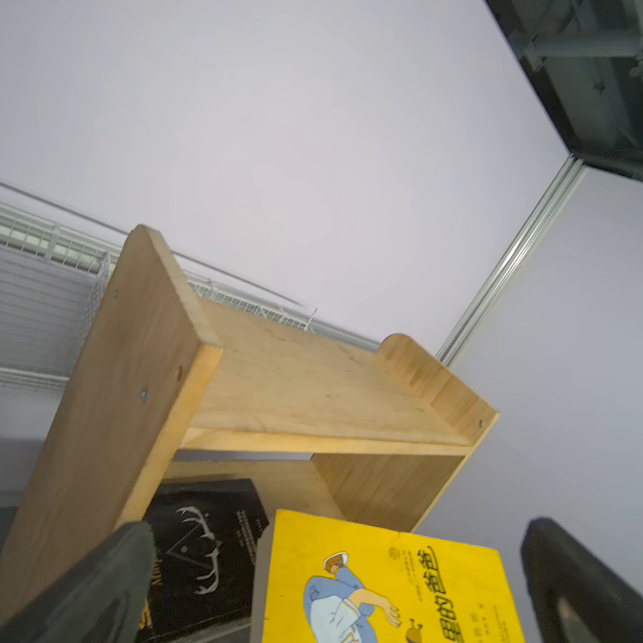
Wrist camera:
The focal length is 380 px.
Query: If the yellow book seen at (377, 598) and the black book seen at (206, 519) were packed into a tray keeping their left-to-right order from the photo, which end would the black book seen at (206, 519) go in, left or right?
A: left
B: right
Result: A
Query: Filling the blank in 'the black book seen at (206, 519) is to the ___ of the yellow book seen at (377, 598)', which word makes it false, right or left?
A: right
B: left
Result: A
